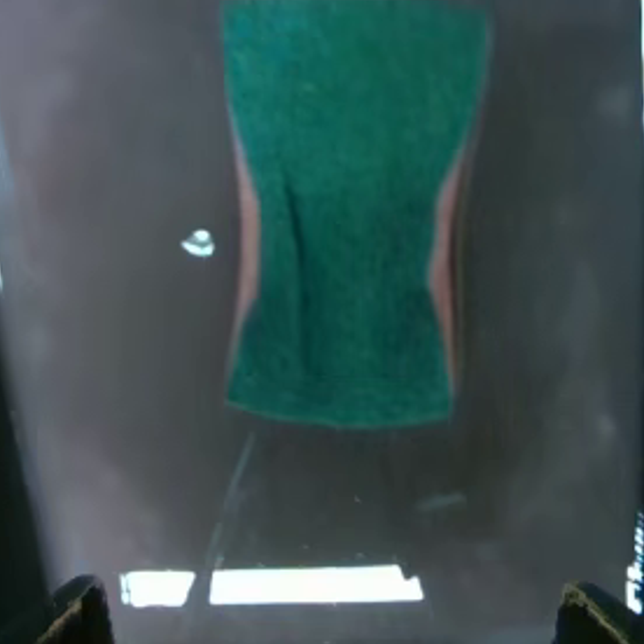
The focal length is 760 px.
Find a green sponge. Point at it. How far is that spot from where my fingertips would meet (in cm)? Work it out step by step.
Where the fingertips would meet: pixel (327, 620), depth ≈ 9.5 cm
Green sponge: pixel (353, 66), depth ≈ 15.6 cm
Forward = object depth - fingertip depth = 15.6 - 9.5 = 6.1 cm
Right of the fingertips ≈ 0.5 cm
Down from the fingertips ≈ -9.2 cm
Straight-line distance = sqrt(forward^2 + right^2 + down^2) = sqrt(6.1^2 + 0.5^2 + (-9.2)^2) = 11.0 cm
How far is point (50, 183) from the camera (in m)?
0.19
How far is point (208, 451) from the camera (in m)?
0.21
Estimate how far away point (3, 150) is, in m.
0.19
